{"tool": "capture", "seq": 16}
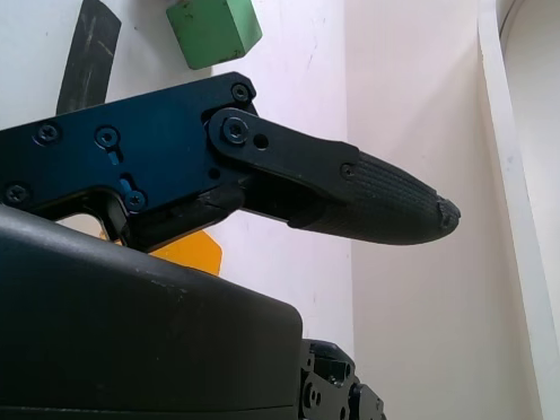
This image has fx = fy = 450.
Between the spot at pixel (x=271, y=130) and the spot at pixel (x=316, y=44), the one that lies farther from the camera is the spot at pixel (x=316, y=44).
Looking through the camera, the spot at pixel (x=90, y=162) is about 8 cm away.
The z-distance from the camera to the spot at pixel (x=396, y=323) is 63 cm.
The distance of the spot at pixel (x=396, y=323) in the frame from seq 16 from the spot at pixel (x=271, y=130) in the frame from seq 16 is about 59 cm.
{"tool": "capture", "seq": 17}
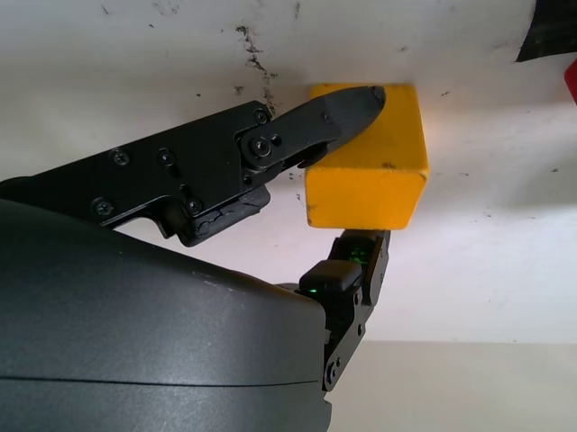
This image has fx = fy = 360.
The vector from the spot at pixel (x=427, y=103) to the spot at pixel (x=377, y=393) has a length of 50 cm.
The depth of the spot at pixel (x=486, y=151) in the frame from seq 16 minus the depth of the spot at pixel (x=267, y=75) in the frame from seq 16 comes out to 18 cm.
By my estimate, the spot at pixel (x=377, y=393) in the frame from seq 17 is 53 cm from the camera.
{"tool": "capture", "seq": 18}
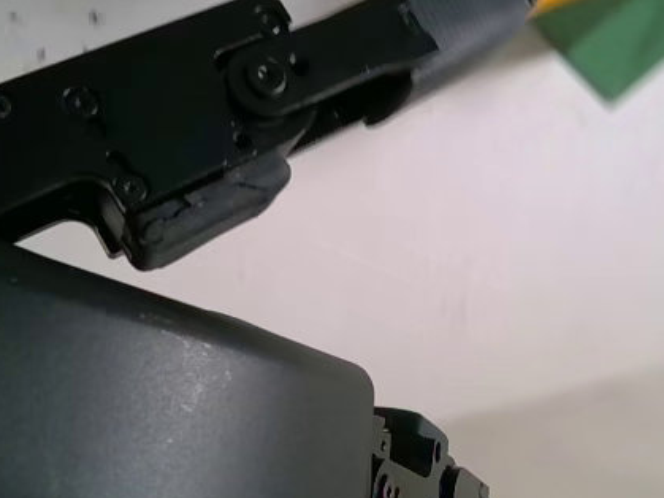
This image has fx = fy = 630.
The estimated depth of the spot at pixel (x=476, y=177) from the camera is 37 cm.
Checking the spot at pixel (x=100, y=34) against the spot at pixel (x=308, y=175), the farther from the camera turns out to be the spot at pixel (x=308, y=175).
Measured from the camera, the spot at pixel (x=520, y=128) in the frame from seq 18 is 34 cm away.
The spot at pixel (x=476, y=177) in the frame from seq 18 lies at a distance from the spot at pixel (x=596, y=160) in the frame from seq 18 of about 7 cm.
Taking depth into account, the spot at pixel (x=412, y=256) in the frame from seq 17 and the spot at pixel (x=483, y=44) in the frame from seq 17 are 21 cm apart.
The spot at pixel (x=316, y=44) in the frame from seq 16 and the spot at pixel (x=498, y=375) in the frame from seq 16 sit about 50 cm from each other.
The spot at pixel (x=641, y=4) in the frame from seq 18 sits 24 cm from the camera.
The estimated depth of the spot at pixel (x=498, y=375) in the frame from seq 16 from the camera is 56 cm.
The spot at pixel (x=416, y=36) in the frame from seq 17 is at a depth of 13 cm.
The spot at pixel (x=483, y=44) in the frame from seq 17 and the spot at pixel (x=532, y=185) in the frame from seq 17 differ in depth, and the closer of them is the spot at pixel (x=483, y=44) in the frame from seq 17.
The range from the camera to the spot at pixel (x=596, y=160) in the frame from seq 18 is 37 cm.
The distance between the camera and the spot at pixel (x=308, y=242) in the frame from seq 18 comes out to 39 cm.
